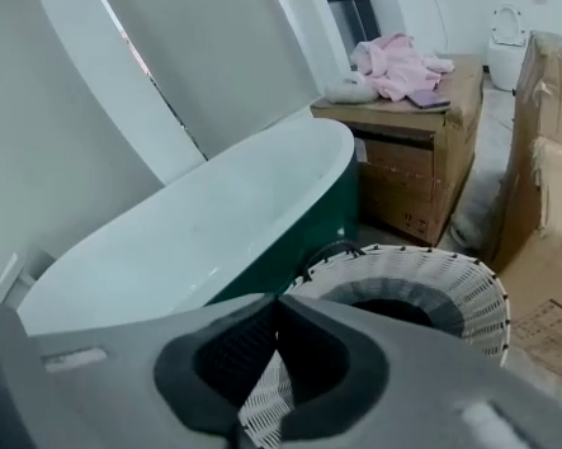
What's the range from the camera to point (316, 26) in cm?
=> around 67.1 cm
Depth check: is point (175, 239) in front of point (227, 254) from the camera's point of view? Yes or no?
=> yes
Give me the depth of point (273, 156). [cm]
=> around 77.6 cm
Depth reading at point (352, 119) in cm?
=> around 51.0 cm
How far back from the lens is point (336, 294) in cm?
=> around 36.6 cm
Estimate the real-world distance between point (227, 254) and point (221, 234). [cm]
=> around 10.9 cm
